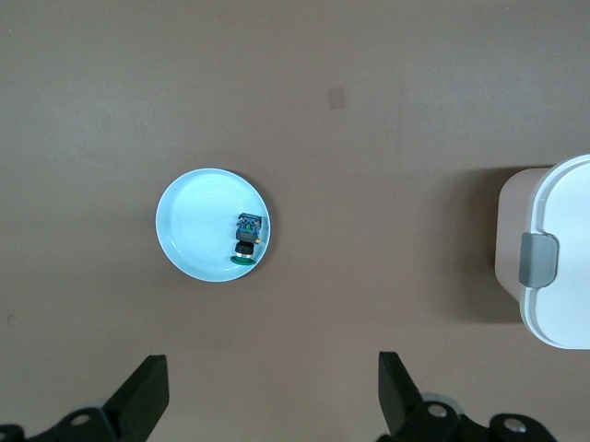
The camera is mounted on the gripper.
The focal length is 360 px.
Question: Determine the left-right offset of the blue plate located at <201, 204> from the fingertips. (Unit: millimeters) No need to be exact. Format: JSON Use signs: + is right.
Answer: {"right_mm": -146}

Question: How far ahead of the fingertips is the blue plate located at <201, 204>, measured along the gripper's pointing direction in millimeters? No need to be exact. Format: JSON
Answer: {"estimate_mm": 419}

